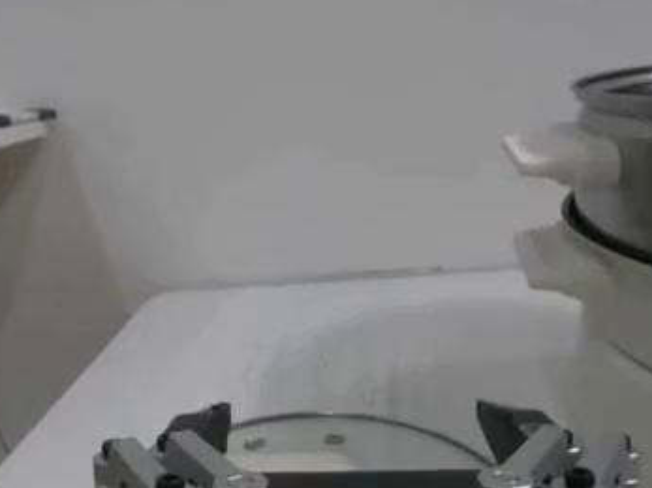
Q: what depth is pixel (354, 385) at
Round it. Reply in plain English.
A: Relative to the camera, pixel (354, 385) sits at a depth of 48cm.
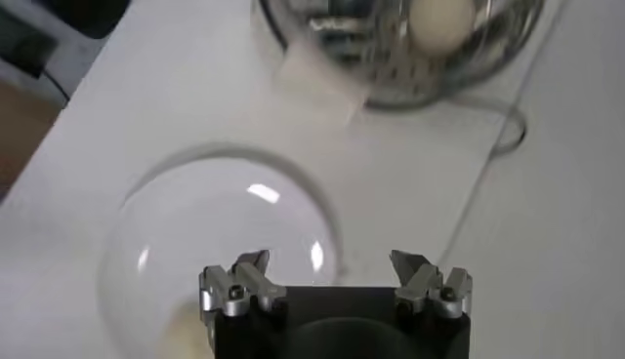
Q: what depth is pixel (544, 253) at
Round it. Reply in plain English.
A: Relative to the camera, pixel (544, 253) sits at a depth of 59cm.
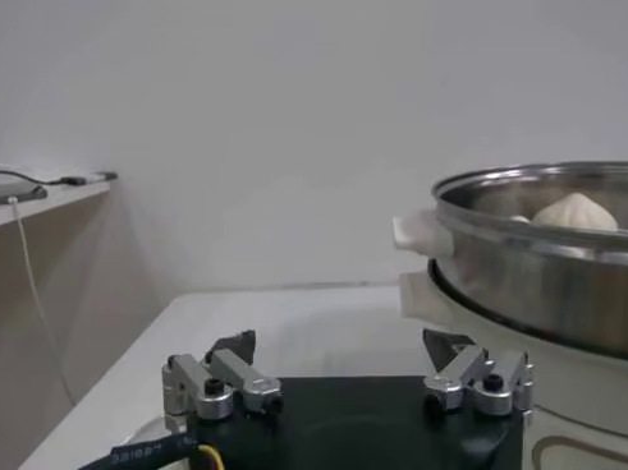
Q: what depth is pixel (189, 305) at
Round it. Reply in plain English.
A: Relative to the camera, pixel (189, 305) sits at a depth of 70cm.
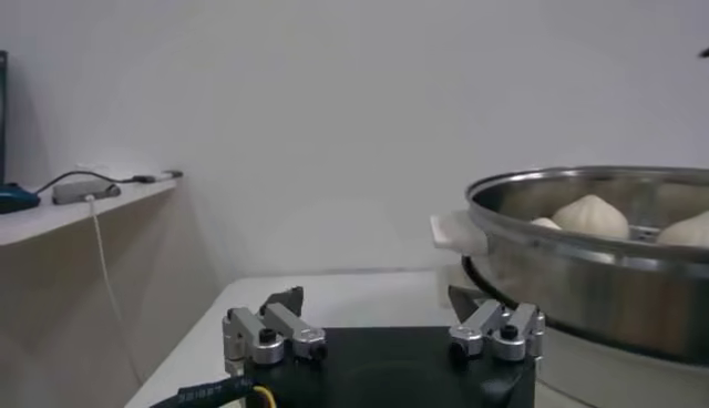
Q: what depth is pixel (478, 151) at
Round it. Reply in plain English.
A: Relative to the camera, pixel (478, 151) sits at a depth of 65cm.
